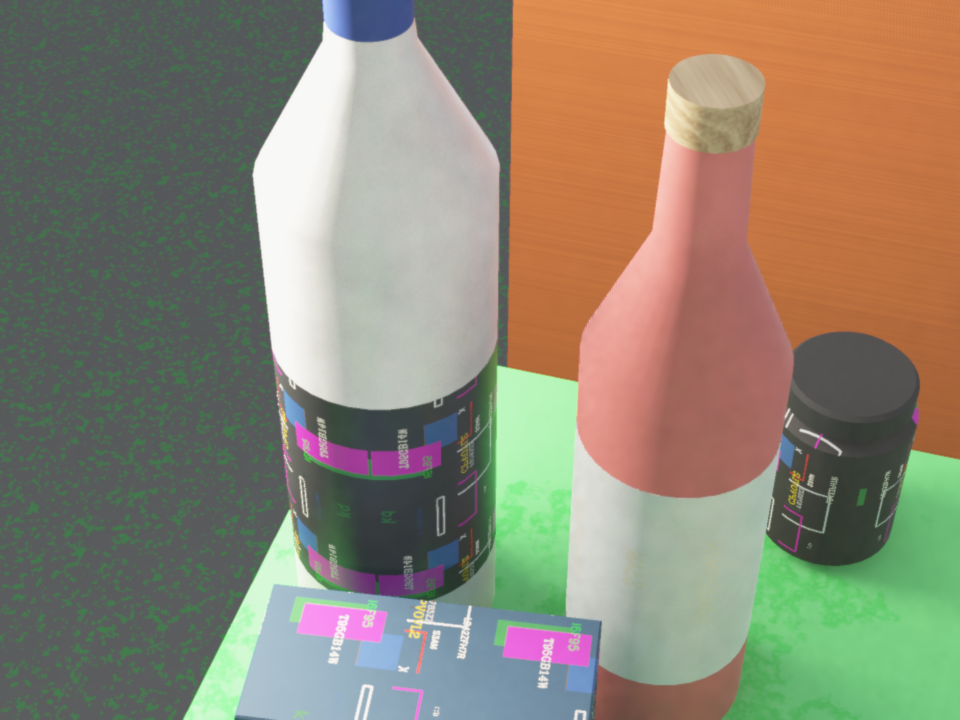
the spot at pixel <166, 548> or the spot at pixel <286, 696> farther away: the spot at pixel <166, 548>
the jar seen at <843, 448> range from camera: 73.2 cm
the bottle seen at <384, 315> or the spot at pixel <142, 655> farther away: the spot at pixel <142, 655>
viewer distance to the spot at pixel <796, 398>: 73.3 cm
3D distance between the bottle seen at <384, 315> and the spot at pixel <166, 548>: 133.5 cm
distance the spot at pixel <286, 696> to the jar seen at <843, 448>: 25.9 cm
